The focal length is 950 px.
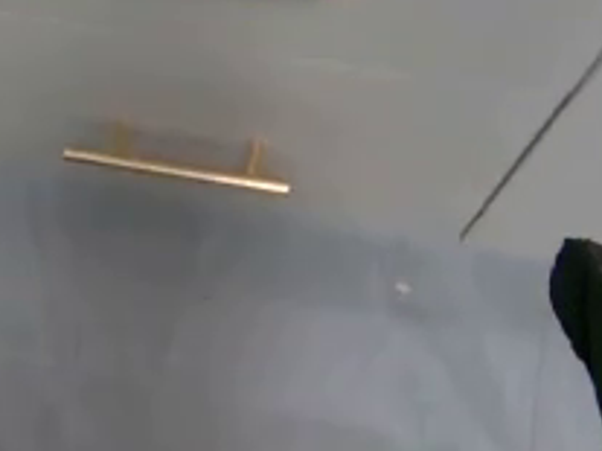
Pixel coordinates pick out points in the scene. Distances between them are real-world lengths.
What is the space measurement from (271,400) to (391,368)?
3.99 inches

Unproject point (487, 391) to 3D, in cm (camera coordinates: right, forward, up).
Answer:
(14.7, 80.8, -13.6)

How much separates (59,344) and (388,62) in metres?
0.410

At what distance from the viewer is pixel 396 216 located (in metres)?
0.704

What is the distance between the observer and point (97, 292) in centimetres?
80.7

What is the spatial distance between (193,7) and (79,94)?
0.449ft

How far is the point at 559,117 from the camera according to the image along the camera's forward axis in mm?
568

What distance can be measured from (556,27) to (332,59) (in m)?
0.111

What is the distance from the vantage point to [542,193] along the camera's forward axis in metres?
0.658

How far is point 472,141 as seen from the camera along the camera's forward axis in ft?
1.945

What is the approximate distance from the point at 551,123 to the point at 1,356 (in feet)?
1.572

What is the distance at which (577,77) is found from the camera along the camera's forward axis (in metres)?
0.521

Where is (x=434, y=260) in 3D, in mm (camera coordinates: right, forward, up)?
(107, 832, -31)

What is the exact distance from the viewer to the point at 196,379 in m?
0.791

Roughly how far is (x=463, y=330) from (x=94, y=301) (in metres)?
0.310

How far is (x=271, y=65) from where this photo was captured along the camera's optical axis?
1.770 ft

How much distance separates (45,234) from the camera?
81.9 cm

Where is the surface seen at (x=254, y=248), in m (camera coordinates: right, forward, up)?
(-0.043, 0.824, -0.021)
